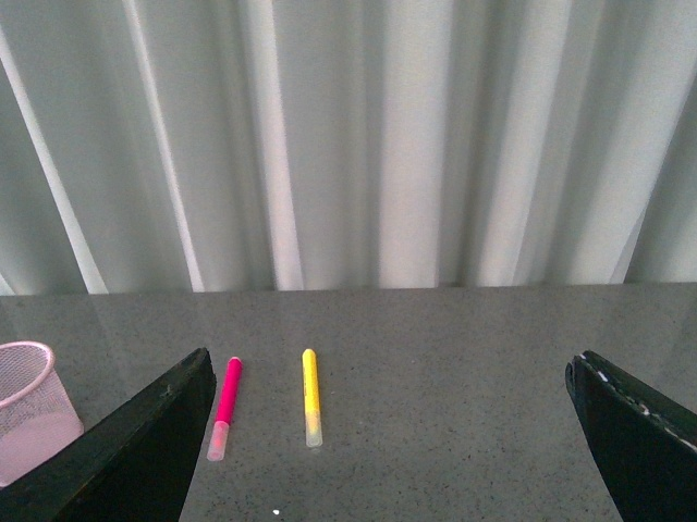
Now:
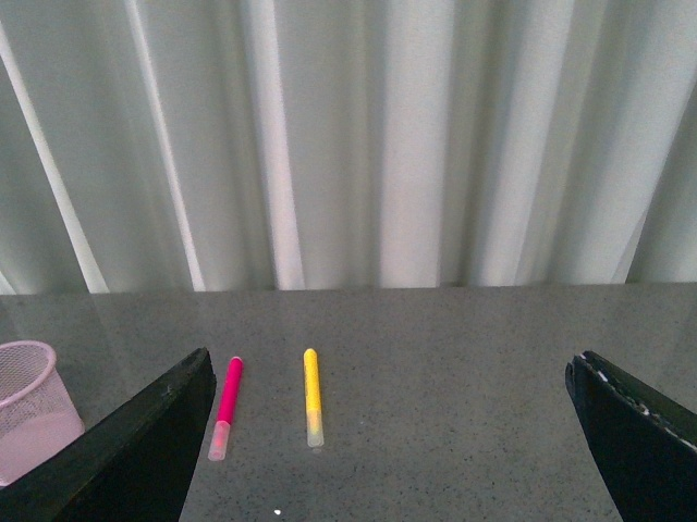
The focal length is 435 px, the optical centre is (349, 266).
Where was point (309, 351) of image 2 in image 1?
[308, 352]
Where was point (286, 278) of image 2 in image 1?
[285, 279]
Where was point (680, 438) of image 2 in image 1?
on the gripper
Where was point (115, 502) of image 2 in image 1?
on the gripper
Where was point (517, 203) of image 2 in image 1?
[516, 204]
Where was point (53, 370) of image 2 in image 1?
[52, 370]
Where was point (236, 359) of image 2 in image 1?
[235, 359]
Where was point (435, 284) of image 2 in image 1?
[433, 284]
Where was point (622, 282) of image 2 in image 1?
[620, 282]
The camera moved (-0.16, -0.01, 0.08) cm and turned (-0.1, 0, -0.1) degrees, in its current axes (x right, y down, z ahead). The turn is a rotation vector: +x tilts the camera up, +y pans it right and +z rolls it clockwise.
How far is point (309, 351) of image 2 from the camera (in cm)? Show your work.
Same point in image 1: (308, 352)
Lens distortion: small
Without the rotation = (308, 352) rotated by (0.1, 0, 0.1) degrees = (308, 351)
Shift in x = 308 - 309 = -1 px, too small to triangulate
Depth by eye ~ 52.1 cm
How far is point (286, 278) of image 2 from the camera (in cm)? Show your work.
Same point in image 1: (285, 279)
Lens distortion: small
Without the rotation = (285, 279) rotated by (0.1, 0, 0.1) degrees = (285, 278)
Shift in x = 285 - 286 = -1 px, too small to triangulate
Depth by eye ~ 66.6 cm
